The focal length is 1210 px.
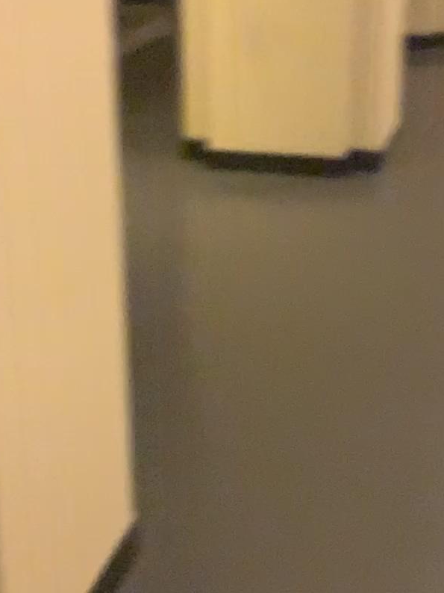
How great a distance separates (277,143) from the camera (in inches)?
187

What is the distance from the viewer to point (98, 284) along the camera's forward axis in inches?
82.1

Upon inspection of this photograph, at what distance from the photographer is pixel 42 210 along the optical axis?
77.1 inches

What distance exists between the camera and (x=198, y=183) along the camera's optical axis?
184 inches

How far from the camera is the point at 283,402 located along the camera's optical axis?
119 inches

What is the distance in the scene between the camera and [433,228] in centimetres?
420

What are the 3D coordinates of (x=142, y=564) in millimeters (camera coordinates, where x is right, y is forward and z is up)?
(-154, 2378, -522)

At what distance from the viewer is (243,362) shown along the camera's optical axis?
3.22 meters

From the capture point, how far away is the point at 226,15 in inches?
181

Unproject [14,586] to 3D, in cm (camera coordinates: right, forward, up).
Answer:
(-33, 192, -45)

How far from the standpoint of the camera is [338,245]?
405 centimetres
